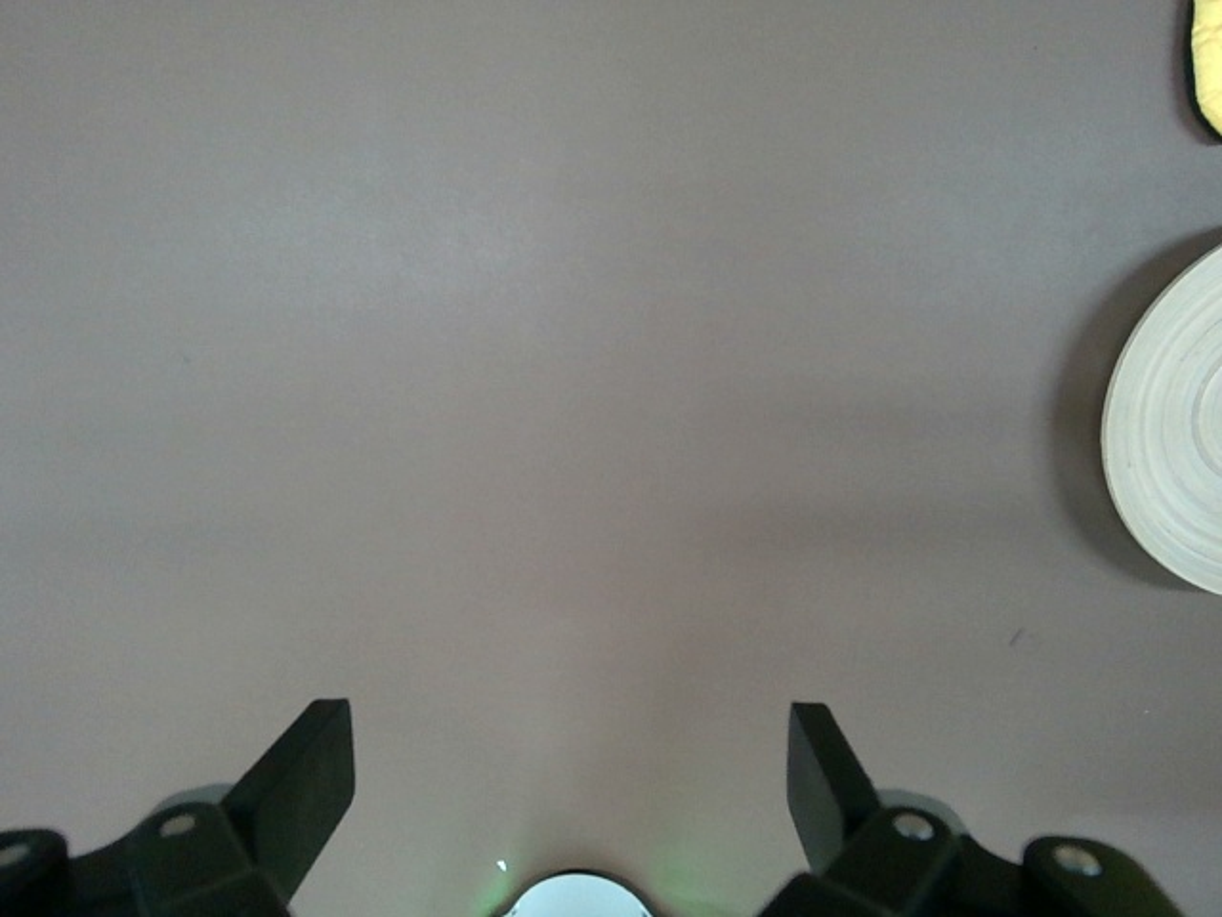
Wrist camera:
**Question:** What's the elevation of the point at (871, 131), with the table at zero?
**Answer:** 0.000 m.

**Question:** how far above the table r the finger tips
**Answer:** 0.463 m.

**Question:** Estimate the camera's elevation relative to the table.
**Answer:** 0.610 m.

